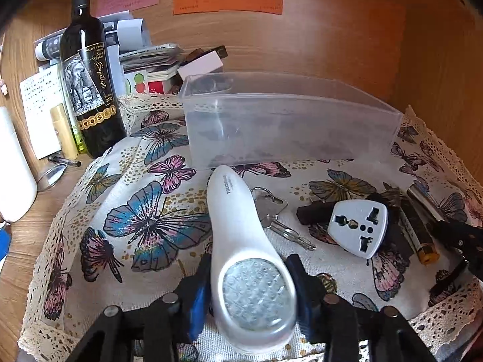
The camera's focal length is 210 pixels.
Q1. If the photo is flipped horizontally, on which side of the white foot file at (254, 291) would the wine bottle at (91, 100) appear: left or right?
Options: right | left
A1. right

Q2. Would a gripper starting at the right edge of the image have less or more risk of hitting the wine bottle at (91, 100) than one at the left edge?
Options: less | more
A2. less

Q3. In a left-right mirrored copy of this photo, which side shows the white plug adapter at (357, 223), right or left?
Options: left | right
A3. left

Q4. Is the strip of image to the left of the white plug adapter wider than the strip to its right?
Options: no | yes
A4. yes

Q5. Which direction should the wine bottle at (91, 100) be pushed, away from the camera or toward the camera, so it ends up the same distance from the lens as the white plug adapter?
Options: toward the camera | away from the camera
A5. toward the camera

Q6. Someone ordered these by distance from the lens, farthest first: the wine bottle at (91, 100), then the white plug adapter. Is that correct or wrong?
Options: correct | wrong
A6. correct

